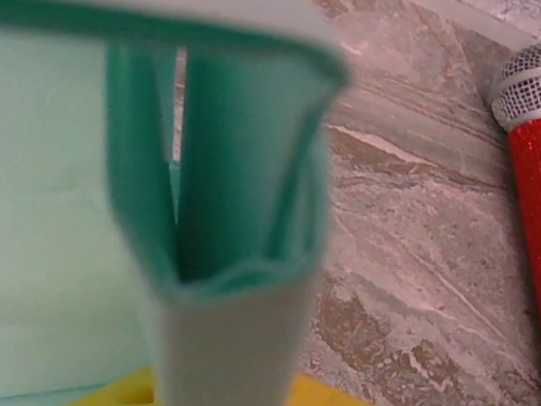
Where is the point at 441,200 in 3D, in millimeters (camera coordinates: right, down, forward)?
(88, -2, 310)

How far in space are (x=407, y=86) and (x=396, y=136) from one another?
3.5 centimetres

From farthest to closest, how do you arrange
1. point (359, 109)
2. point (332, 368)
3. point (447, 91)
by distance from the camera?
point (447, 91) → point (359, 109) → point (332, 368)

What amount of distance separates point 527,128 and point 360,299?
128 mm

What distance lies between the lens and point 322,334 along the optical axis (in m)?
0.259

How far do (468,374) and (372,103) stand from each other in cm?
14.2

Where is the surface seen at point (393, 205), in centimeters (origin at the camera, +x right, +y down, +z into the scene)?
(6.1, 0.1, 29.7)

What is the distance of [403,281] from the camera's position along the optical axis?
28.4 cm

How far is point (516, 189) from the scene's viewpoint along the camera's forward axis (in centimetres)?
33.3

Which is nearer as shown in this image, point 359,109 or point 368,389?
point 368,389

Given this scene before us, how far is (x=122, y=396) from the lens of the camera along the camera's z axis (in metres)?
0.079

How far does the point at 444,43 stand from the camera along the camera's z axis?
13.89 inches

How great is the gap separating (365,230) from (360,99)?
0.074m

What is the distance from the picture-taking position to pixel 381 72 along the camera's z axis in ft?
1.068

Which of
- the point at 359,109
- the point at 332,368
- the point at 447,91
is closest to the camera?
the point at 332,368

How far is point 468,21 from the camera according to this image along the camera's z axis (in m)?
0.384

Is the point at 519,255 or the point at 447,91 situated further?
the point at 447,91

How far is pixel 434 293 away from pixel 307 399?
0.728 feet

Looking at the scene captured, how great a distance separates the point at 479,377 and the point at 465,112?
145mm

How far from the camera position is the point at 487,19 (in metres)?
0.395

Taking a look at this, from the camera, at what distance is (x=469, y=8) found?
0.391 meters

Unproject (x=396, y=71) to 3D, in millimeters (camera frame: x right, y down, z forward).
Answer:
(70, -74, 330)
